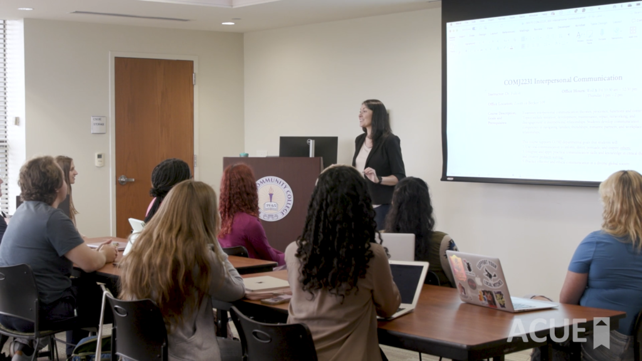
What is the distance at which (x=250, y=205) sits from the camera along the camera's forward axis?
143 inches

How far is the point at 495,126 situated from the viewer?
4.75 meters

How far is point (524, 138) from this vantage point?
4.60 m

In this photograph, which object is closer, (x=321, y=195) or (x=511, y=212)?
(x=321, y=195)

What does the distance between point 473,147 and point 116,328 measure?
333 cm

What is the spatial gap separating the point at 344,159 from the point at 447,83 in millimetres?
1506

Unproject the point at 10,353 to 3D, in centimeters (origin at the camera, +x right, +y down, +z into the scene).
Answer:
(-167, 94, 315)

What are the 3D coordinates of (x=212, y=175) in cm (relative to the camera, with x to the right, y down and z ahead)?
(-129, -6, 693)

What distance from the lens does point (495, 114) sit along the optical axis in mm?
4742

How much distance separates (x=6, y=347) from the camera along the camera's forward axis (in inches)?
163

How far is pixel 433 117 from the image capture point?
5.38 m

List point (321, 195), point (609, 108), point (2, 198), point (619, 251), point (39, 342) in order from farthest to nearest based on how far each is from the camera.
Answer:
point (2, 198) > point (609, 108) > point (39, 342) > point (619, 251) > point (321, 195)

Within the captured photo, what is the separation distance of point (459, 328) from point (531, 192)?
3014 mm

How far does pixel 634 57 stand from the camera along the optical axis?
4051 mm

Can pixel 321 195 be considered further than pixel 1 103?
No

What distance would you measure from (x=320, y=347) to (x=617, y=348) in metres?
1.33

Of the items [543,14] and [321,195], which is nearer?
[321,195]

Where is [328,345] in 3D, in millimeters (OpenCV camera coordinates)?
(25, 577, 2043)

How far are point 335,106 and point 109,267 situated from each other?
3.48m

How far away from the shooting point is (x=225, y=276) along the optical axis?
2379 mm

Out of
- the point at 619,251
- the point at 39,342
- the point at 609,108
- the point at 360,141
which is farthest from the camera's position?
the point at 360,141

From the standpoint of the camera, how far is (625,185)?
2.61 metres

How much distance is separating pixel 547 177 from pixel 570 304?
2.25m
